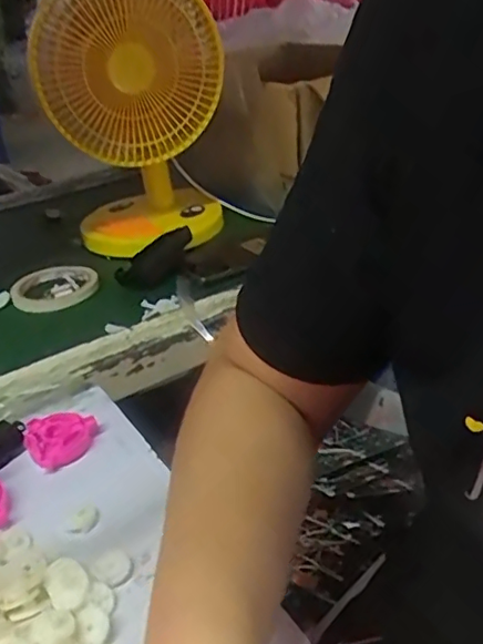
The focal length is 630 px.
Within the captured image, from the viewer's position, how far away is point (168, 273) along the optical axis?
75.9 cm

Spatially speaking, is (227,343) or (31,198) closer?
(227,343)

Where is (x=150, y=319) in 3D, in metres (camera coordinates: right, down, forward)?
(-0.093, -0.002, 0.638)

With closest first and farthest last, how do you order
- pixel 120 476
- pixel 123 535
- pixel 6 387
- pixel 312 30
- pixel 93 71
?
pixel 123 535, pixel 120 476, pixel 6 387, pixel 93 71, pixel 312 30

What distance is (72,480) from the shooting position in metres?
0.476

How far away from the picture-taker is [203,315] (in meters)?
0.633

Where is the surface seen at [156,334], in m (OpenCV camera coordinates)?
(-0.083, 0.012, 0.610)

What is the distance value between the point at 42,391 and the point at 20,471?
3.27 inches

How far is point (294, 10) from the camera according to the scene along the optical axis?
151.9 cm

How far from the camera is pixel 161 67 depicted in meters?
0.732

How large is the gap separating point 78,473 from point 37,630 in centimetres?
14.7

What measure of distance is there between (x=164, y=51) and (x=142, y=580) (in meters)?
0.582

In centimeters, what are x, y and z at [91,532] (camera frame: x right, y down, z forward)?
(-10.1, 14.1, 41.8)

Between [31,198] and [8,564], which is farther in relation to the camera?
[31,198]

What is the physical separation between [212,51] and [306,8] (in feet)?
3.032

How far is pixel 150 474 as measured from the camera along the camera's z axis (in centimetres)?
47.2

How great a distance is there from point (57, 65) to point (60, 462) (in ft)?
1.378

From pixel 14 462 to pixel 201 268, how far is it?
0.336 meters

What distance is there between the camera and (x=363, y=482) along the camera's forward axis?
0.724m

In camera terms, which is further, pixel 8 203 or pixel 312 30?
pixel 312 30

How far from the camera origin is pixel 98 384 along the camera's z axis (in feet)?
1.858

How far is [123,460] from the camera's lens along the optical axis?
0.493 metres

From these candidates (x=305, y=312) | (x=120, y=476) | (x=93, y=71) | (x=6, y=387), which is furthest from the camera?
(x=93, y=71)
